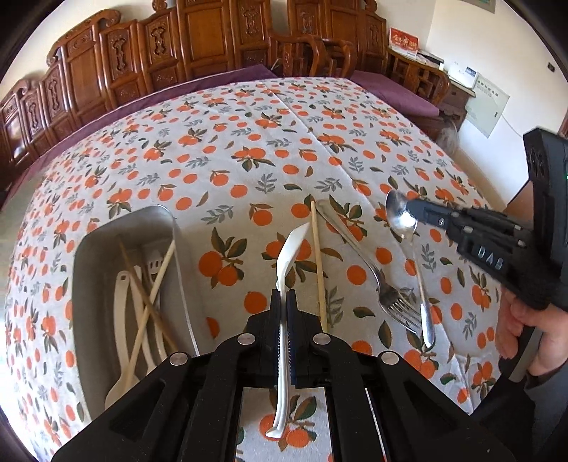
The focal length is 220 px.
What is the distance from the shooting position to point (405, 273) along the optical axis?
0.209m

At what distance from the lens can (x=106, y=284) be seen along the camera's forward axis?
0.182 m

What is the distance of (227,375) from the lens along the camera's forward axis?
0.061 meters

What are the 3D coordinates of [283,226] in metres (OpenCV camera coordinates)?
(-0.001, -0.016, 0.233)

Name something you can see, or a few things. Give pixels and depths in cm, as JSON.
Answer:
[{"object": "stiff metal spoon", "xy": [401, 216], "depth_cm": 18.1}, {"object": "tablecloth", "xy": [248, 149], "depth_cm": 30.2}, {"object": "tray", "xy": [106, 241], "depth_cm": 17.4}]

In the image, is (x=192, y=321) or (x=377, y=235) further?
(x=377, y=235)

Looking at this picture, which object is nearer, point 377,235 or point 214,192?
point 377,235

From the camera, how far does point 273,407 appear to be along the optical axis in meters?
0.142

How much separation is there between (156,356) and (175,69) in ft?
4.057

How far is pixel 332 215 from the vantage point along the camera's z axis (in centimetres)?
24.3

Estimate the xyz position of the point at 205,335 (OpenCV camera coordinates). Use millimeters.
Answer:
(-61, 73, 151)

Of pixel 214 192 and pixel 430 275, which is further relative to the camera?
pixel 214 192

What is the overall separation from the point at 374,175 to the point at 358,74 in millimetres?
1060

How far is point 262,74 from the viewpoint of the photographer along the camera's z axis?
79.4 centimetres

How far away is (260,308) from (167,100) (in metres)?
0.953

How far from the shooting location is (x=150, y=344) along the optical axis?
6.00 inches

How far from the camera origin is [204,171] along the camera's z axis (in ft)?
0.904

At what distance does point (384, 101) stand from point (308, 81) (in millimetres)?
431
